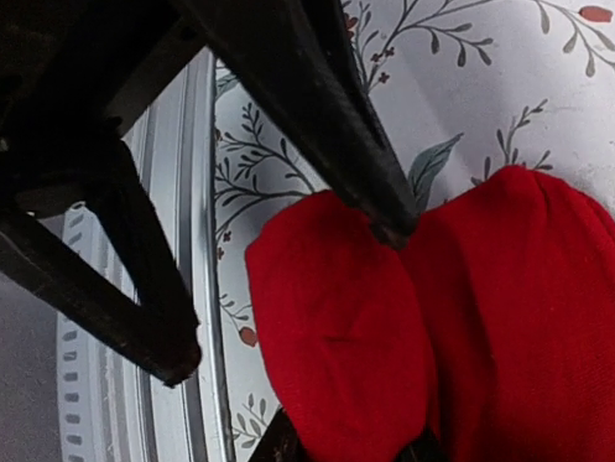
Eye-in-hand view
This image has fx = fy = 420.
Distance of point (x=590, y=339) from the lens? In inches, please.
3.0 inches.
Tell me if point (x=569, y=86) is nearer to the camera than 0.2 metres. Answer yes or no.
Yes.
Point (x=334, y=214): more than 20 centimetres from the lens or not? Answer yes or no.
No.
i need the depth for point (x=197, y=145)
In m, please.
0.181 metres.
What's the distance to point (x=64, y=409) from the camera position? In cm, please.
19.0 centimetres.
